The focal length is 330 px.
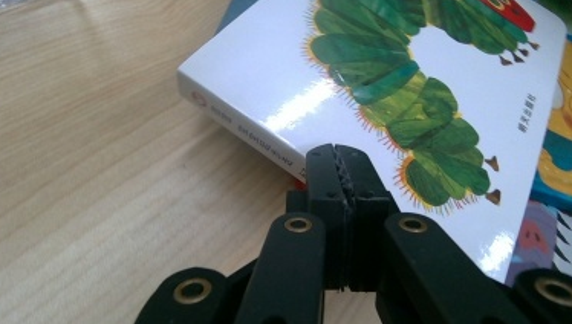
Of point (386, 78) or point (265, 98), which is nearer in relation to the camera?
point (265, 98)

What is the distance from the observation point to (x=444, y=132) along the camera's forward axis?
0.397 feet

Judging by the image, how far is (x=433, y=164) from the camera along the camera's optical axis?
4.32 inches

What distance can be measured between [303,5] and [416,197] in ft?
0.31

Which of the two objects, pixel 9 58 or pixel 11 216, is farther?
pixel 9 58

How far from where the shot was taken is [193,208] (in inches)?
5.33

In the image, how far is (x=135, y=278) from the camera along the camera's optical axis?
0.394 feet

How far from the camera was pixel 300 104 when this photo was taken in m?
0.11

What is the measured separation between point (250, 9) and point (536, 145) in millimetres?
129

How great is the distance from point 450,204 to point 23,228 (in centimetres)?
14.7

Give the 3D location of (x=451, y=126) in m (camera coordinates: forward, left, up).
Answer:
(0.124, -0.064, 0.014)

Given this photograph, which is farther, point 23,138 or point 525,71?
point 525,71

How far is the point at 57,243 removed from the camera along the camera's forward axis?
121mm

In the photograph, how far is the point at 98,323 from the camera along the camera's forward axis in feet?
0.37

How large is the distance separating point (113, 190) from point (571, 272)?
192 millimetres

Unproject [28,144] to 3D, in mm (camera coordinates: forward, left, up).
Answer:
(134, 102, 7)

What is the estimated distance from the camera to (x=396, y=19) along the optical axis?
6.23 inches

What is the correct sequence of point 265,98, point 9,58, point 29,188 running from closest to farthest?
point 265,98 → point 29,188 → point 9,58

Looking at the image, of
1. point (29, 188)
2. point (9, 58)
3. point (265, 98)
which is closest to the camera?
point (265, 98)

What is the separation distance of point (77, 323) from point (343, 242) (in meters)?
0.10

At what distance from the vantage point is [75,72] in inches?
6.00

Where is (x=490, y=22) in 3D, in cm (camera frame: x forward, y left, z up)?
(17.0, -10.8, 7.4)

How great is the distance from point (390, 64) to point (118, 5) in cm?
14.1
